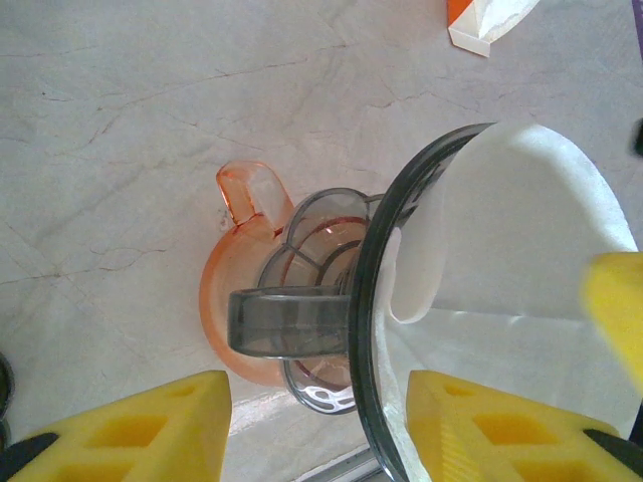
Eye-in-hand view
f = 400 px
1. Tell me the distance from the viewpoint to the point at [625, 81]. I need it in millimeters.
491mm, roughly.
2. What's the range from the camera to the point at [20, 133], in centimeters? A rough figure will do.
Its depth is about 19cm.
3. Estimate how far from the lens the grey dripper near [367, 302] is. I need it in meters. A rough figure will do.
I'd say 0.09m.
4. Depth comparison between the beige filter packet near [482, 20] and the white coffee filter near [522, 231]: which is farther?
The beige filter packet, it's more distant.
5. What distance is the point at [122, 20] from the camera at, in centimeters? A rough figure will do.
It's about 22cm away.
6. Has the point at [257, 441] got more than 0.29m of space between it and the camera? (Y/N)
N
